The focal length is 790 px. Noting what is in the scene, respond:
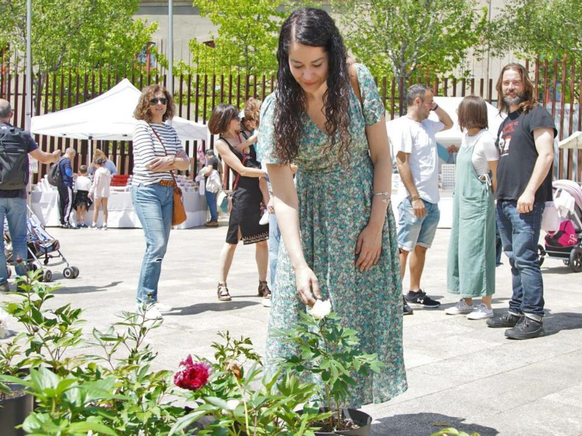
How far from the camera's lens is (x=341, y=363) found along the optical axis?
2.52 metres

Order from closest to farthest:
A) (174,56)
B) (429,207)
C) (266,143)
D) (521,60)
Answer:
(266,143) → (429,207) → (521,60) → (174,56)

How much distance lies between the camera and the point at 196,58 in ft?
105

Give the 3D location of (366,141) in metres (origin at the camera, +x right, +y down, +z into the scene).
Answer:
(0.31, -0.31, 3.21)

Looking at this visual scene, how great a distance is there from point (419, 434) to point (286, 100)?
1.72m

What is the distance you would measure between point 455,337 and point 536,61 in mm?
13629

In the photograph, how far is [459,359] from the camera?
17.1ft

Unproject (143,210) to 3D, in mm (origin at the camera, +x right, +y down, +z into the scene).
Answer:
(-1236, -60, 6630)

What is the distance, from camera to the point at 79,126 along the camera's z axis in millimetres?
16569

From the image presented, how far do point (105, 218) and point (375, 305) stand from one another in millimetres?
14571

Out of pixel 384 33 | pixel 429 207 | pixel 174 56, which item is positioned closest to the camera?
pixel 429 207

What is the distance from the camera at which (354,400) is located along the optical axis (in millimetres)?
3211

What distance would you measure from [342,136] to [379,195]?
31cm

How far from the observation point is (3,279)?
8004 mm

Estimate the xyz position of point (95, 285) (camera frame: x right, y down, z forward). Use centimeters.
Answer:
(-210, 72, 856)

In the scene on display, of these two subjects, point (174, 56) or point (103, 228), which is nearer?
point (103, 228)

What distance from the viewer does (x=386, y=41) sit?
27.1 meters

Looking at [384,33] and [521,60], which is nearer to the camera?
[384,33]

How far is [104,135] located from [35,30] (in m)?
12.9

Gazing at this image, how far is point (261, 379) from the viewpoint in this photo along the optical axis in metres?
2.40

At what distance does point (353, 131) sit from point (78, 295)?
531 centimetres

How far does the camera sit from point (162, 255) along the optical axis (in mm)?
6580

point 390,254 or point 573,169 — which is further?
point 573,169
